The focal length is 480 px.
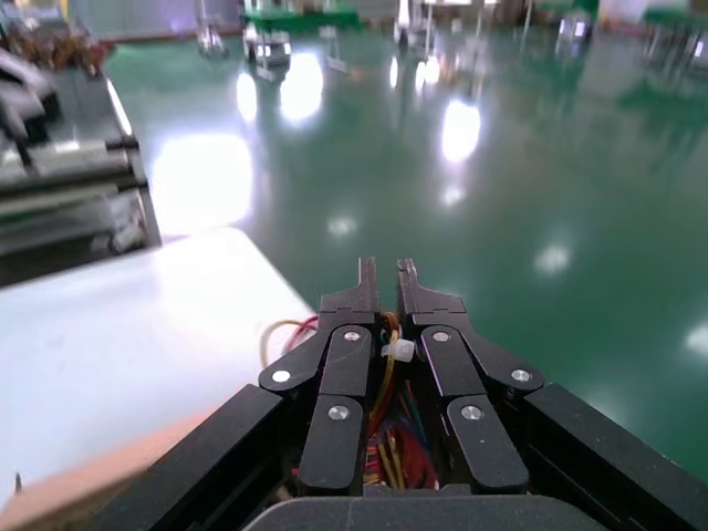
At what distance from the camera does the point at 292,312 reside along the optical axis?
94.9cm

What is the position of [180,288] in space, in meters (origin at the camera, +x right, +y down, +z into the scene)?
(-0.362, 0.048, 1.008)

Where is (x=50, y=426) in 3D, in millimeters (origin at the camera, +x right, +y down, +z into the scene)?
(-456, 242, 715)

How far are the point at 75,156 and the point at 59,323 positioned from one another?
564 millimetres

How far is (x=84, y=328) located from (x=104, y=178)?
0.581 m

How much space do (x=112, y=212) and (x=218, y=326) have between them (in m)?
1.302

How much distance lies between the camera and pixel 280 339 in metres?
0.888

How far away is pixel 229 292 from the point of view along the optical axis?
1001mm

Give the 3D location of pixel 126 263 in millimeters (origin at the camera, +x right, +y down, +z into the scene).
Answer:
(-513, -4, 1085)

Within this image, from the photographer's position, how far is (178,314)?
93.9cm

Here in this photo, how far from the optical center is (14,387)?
0.775 metres

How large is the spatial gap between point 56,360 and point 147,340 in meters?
0.150

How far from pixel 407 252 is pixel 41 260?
155.4 cm

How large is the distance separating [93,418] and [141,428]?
0.265 ft

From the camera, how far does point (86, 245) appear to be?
1754mm

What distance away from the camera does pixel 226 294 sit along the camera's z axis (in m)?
0.996

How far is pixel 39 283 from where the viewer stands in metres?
1.018

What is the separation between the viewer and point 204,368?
822 millimetres
